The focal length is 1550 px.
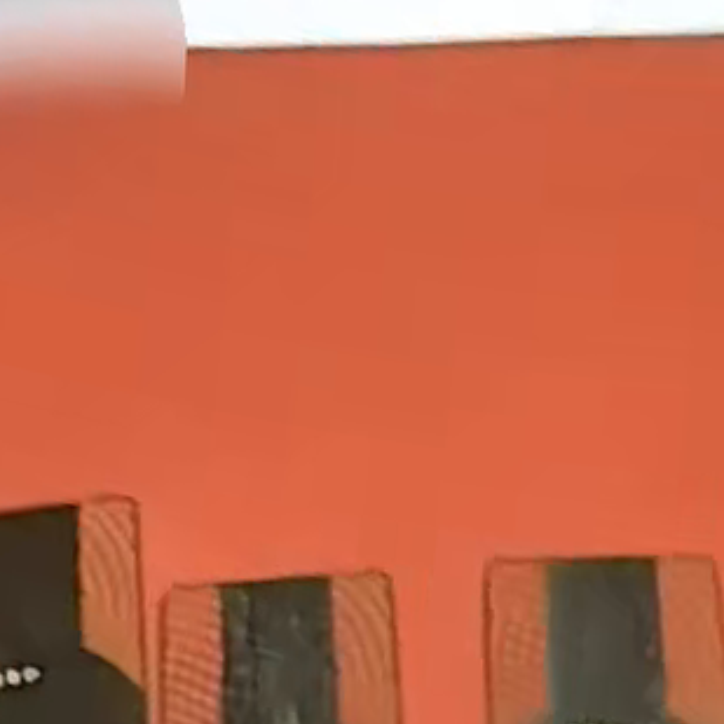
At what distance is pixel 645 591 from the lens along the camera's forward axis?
0.317 meters

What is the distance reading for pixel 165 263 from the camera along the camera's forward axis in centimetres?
36.7

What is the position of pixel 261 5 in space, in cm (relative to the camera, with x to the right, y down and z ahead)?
(-2.5, -9.0, 40.4)

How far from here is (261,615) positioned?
1.050 feet

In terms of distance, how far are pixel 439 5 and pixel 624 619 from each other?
17.9 centimetres

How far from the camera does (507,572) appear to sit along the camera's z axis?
0.323m

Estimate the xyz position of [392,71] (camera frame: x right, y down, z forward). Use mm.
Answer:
(8, -74, 405)

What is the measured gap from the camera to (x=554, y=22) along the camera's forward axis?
416 millimetres

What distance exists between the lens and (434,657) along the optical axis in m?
0.313

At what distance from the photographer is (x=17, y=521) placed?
33.8 cm

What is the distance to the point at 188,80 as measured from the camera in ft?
1.267

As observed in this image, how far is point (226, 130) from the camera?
382 mm

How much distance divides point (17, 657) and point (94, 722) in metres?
0.022

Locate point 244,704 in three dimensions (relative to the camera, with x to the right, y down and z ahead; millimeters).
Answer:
(-24, 69, 310)

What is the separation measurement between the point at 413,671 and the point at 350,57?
0.168 m

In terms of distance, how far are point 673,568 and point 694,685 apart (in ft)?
0.085
